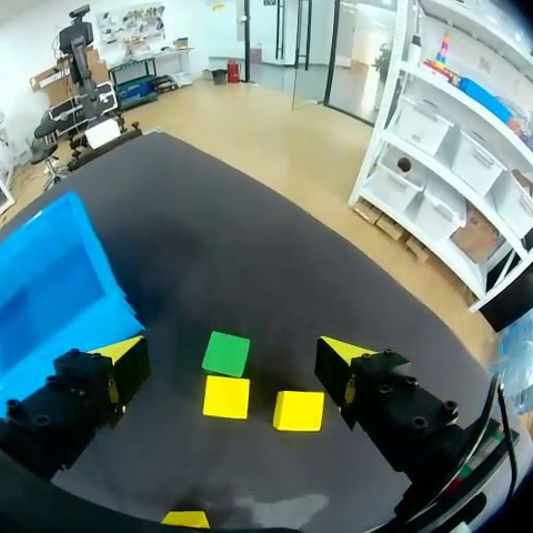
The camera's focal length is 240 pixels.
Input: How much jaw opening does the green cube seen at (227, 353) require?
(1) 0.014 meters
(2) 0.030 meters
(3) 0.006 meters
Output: 2
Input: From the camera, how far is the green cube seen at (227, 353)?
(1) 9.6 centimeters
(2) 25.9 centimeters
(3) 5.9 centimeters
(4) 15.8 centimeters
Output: 4
